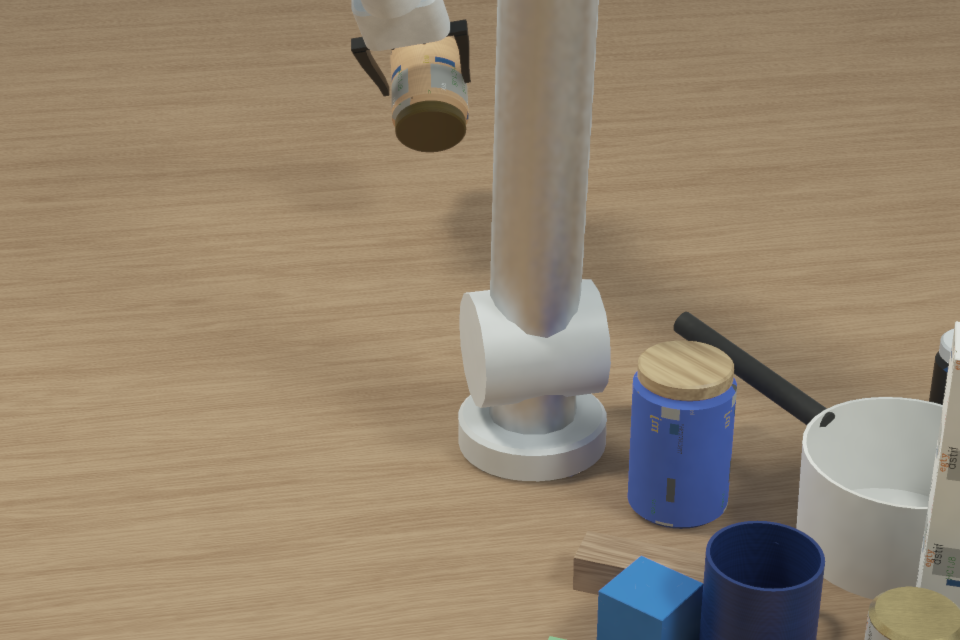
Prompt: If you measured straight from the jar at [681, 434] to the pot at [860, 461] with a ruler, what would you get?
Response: 0.19 metres

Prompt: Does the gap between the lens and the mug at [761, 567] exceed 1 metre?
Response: yes

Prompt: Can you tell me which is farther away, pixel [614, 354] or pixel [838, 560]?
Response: pixel [614, 354]

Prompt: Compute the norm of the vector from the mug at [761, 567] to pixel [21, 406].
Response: 0.75 metres

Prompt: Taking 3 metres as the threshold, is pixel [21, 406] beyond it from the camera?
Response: no

